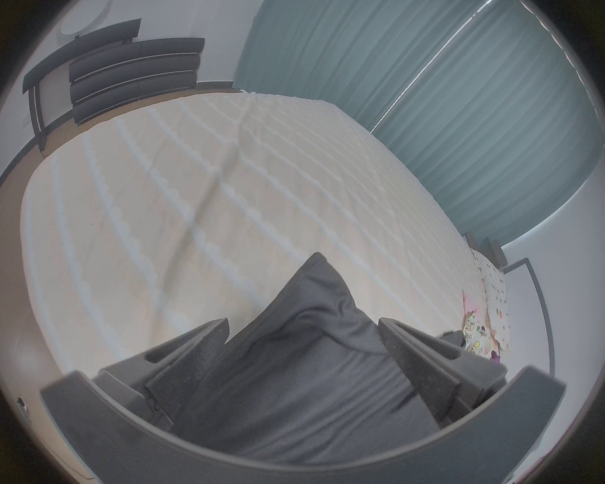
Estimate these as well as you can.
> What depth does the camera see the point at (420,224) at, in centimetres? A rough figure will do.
Around 51 centimetres.
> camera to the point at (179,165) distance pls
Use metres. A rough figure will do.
Around 0.20 metres.
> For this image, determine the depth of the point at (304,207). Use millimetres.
Around 270 millimetres.
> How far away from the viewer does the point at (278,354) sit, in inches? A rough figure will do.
Around 6 inches.
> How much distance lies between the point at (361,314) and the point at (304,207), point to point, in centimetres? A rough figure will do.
Around 19 centimetres.
